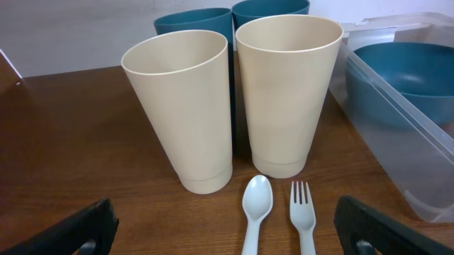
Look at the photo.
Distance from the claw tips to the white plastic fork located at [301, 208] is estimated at 178 mm.
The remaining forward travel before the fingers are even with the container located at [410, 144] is 106 mm.
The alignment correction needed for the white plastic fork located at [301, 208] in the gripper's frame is 79 mm to the right and 113 mm down.
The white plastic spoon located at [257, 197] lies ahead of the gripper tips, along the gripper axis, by 126 mm.
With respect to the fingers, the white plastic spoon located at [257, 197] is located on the right.
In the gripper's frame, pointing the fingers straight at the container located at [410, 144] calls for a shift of 164 mm to the right and 31 mm down.
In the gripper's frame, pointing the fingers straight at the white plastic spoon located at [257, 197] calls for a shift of 34 mm to the right and 111 mm down.
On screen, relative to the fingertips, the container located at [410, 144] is higher.
